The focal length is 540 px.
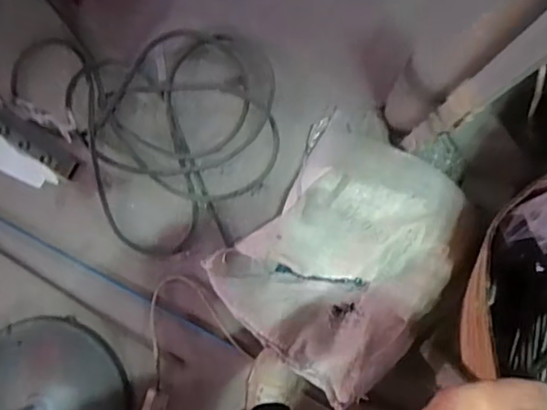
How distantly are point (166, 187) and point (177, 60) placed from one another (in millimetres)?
313

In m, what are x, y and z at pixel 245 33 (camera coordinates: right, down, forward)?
(-0.065, -0.398, 1.249)

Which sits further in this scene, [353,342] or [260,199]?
[260,199]

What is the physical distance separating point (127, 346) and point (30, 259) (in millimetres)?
401

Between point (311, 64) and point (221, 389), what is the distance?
810 millimetres

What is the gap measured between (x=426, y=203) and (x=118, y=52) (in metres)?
0.952

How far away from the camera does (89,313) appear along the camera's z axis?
1358 millimetres

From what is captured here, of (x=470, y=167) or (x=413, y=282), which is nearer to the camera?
(x=413, y=282)

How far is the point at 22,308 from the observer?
1523 mm

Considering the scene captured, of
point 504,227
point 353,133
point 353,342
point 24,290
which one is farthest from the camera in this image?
point 24,290

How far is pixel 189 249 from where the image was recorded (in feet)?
4.293

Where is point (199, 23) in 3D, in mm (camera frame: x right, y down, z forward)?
(-175, -429, 1270)

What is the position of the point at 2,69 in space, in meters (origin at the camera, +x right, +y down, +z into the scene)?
(-0.699, -0.348, 1.373)

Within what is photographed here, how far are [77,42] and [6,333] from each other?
29.95 inches

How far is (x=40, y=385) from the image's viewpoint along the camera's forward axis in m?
1.300

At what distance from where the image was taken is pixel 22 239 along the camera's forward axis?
1.448 m

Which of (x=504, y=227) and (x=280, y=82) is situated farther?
(x=280, y=82)

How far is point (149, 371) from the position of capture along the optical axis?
1.278 m

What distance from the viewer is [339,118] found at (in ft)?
4.037

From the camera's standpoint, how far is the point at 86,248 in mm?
1388

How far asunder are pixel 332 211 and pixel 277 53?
45.3 cm

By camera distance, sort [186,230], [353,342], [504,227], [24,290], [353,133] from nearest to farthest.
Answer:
[504,227] < [353,342] < [353,133] < [186,230] < [24,290]

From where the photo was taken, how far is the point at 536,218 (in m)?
0.759
